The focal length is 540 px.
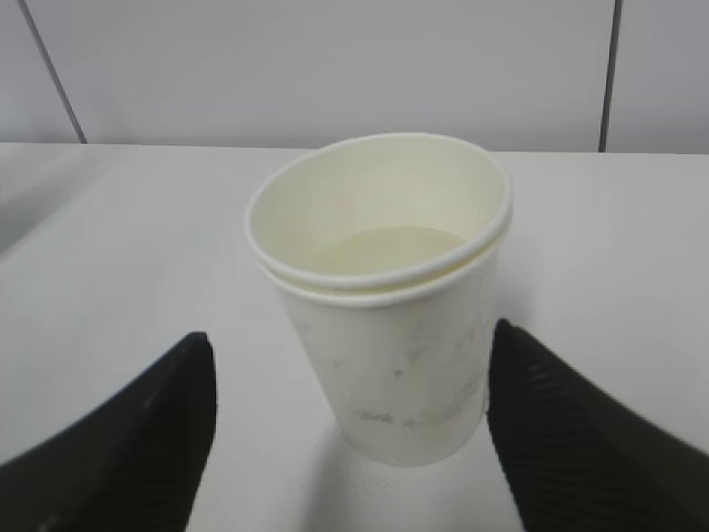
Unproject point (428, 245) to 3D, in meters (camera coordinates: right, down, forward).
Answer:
(0.025, 0.000, 0.189)

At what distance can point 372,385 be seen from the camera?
5.82 inches

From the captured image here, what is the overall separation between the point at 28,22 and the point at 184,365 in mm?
432

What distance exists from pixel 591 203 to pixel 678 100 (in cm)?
8.3

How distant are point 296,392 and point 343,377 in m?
0.067

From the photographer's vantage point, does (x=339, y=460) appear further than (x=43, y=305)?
No

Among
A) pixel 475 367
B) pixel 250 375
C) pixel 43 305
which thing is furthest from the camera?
pixel 43 305

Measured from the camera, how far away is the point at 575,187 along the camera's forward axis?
29.5 centimetres

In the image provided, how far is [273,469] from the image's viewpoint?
186 mm

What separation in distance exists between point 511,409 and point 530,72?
257 mm

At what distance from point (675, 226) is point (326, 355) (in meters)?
0.194

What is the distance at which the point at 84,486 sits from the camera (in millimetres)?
67

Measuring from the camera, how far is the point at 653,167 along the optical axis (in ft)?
0.979

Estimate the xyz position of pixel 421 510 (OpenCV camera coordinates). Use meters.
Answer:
(0.020, 0.080, 0.166)

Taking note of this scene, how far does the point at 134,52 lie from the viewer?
0.402 m

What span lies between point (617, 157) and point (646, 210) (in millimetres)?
55

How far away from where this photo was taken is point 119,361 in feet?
0.793

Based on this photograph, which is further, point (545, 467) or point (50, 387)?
point (50, 387)

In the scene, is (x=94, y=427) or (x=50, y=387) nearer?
(x=94, y=427)

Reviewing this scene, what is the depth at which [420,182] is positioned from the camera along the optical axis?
0.597ft

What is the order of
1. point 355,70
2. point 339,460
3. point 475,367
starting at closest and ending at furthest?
1. point 475,367
2. point 339,460
3. point 355,70

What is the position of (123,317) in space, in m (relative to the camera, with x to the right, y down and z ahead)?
(-0.114, 0.035, 0.266)

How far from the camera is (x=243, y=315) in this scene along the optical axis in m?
0.253
